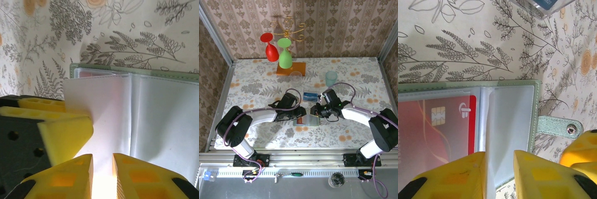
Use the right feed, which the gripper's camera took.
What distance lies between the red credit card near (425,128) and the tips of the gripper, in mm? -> 46
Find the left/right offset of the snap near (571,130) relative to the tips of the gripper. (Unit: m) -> right: 0.078
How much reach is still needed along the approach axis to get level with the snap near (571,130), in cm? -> 7.4
